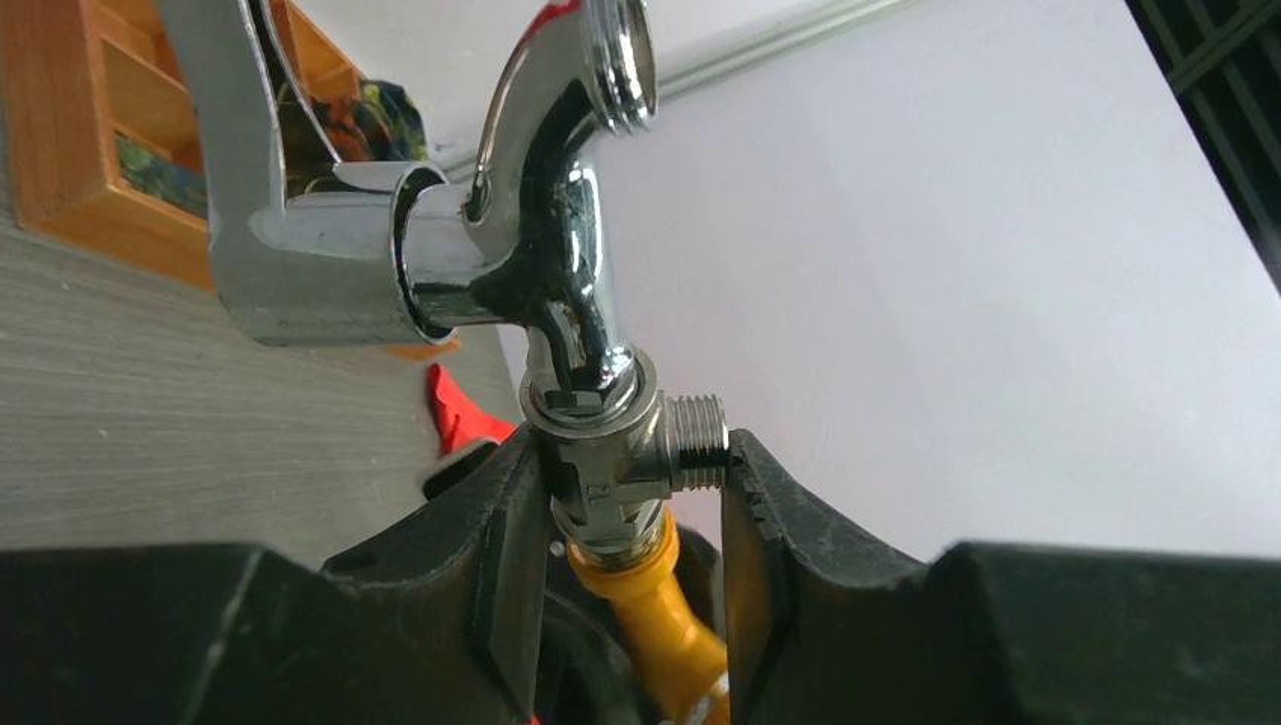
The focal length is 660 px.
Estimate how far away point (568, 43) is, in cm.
9.3
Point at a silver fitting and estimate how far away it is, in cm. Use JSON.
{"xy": [642, 453], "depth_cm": 12.6}
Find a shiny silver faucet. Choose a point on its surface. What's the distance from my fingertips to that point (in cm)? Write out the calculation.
Where the fingertips would meet: at (629, 445), depth ≈ 14.9 cm
Shiny silver faucet: at (370, 256), depth ≈ 10.4 cm
Ahead = object depth - fingertip depth = 10.4 - 14.9 = -4.5 cm
Right of the fingertips ≈ -4.0 cm
Down from the fingertips ≈ -3.5 cm
Total distance = sqrt(ahead^2 + right^2 + down^2) = sqrt((-4.5)^2 + (-4.0)^2 + (-3.5)^2) = 7.0 cm
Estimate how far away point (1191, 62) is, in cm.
211.4
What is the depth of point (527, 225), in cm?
10.3
